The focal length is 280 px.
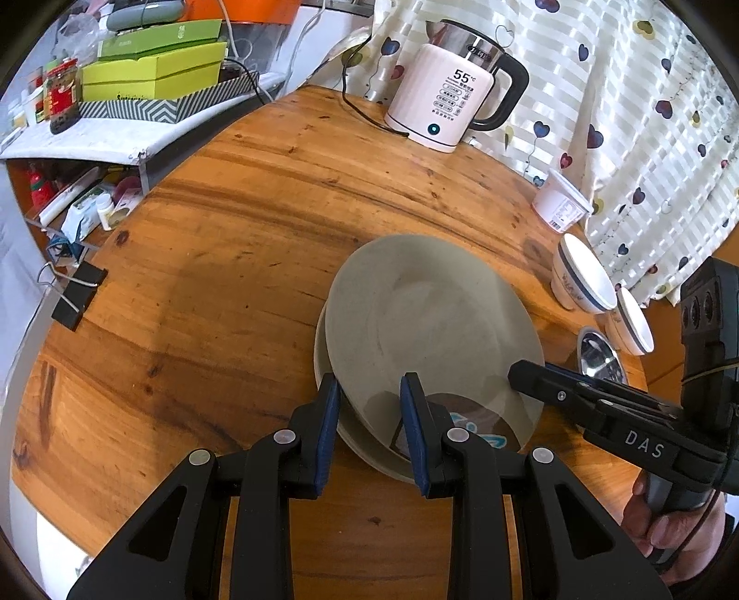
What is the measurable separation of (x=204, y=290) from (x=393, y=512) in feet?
0.57

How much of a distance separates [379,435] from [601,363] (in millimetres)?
283

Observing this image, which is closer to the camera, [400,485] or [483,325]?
[400,485]

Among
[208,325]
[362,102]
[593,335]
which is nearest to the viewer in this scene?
[208,325]

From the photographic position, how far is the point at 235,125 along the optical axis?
27.4 centimetres

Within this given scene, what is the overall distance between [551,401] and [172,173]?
34.4cm

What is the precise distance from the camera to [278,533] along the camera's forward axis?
0.144 feet

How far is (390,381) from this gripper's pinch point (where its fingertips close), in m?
0.01

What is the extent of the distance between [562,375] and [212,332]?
20.1 cm

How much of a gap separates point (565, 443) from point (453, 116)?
475 mm

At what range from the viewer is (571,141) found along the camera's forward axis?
0.50m

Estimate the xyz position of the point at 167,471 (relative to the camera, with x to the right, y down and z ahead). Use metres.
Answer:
(-0.100, 0.081, 0.098)

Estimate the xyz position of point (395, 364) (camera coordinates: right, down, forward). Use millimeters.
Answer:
(14, 28, 141)

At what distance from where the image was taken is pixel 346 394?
0.12 meters

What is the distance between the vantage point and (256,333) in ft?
0.52

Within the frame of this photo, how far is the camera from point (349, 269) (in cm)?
14.7

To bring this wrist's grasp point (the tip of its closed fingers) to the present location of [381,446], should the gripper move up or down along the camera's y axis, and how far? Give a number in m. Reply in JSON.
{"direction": "down", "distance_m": 0.026}

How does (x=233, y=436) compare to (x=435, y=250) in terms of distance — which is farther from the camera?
(x=435, y=250)

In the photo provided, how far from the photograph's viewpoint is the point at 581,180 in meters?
0.53

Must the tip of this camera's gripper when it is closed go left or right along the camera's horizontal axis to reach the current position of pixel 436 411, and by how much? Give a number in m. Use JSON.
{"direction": "right", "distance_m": 0.024}

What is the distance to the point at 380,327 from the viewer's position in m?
0.15

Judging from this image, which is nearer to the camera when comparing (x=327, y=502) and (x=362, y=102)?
(x=327, y=502)

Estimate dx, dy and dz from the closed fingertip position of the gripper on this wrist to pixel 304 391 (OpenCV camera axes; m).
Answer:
(-0.035, 0.010, 0.019)

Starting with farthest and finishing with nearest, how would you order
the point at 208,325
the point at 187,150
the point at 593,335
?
1. the point at 187,150
2. the point at 593,335
3. the point at 208,325

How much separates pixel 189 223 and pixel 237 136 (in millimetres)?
160

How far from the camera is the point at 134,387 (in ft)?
0.37

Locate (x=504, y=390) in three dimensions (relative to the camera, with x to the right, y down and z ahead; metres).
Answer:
(0.083, 0.049, 0.154)
